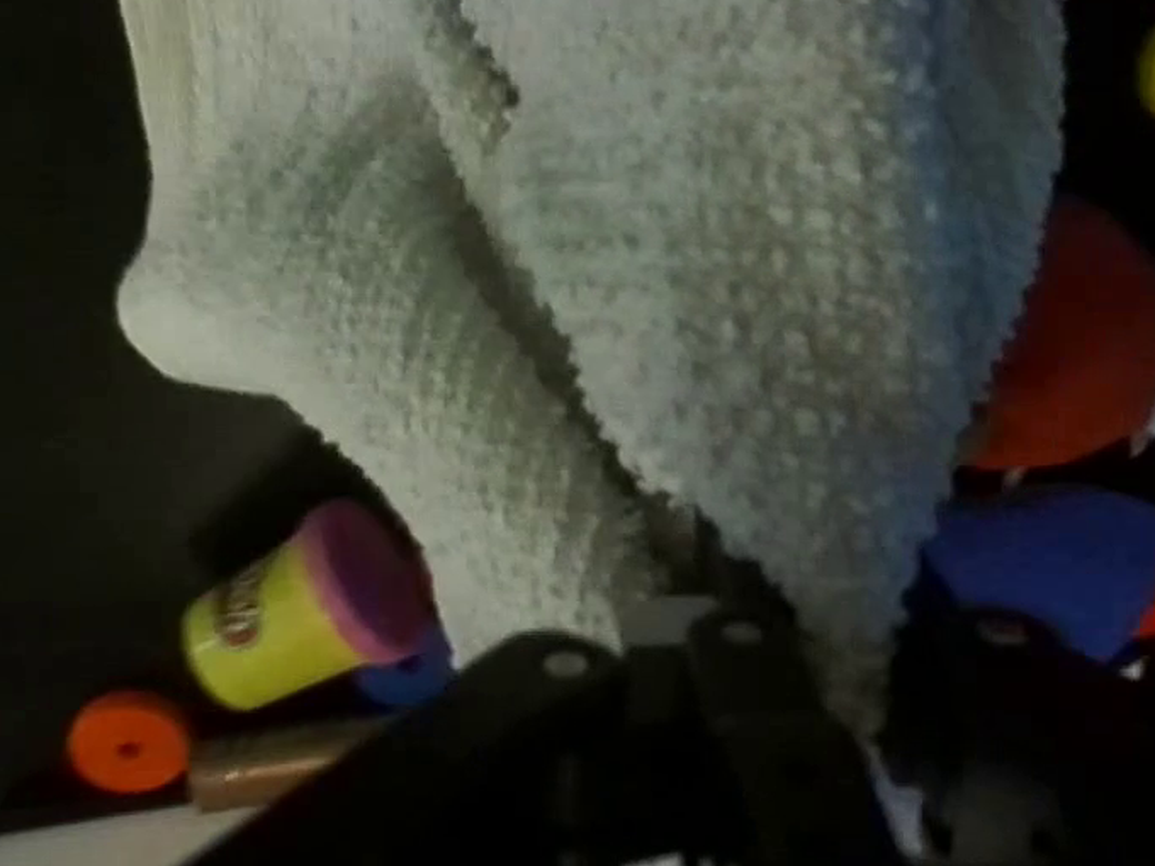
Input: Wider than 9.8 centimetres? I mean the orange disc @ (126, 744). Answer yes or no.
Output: No.
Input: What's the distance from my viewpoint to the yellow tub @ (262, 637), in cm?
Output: 35.4 centimetres.
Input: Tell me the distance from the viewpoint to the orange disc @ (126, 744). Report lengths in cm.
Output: 40.9 centimetres.
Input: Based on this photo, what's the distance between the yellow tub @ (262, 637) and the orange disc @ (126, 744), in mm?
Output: 92 millimetres.
